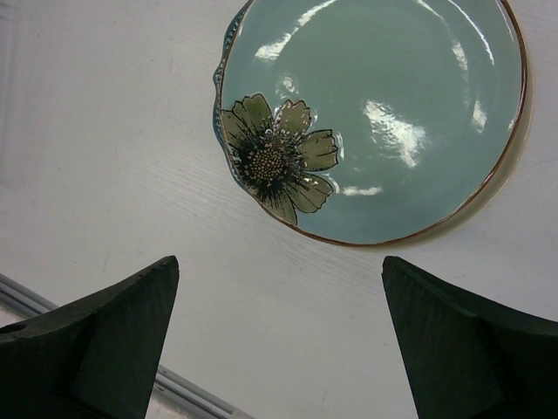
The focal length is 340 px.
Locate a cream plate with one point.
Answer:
(520, 140)

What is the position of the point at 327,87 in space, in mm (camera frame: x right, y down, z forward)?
(31, -88, 242)

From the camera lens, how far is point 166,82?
327 millimetres

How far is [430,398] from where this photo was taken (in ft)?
0.336

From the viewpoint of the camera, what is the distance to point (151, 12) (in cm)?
32.0

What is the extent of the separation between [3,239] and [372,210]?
17.37 inches

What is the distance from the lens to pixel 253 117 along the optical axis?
254mm

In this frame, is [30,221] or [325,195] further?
[30,221]

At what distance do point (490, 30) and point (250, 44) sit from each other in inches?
6.01

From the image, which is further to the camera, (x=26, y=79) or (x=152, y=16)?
(x=26, y=79)

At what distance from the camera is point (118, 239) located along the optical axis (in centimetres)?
37.0

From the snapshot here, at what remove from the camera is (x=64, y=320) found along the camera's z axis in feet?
0.265

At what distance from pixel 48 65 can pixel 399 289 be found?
0.414 metres

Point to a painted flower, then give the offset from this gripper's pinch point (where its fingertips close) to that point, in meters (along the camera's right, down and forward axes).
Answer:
(272, 163), offset (-0.006, -0.059, 0.106)

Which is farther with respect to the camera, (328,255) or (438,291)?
(328,255)

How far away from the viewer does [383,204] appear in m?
0.236

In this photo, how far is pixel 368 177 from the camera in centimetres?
24.0

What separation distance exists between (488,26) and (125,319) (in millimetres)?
241

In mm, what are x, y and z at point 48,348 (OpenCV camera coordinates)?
(-47, 27, 67)
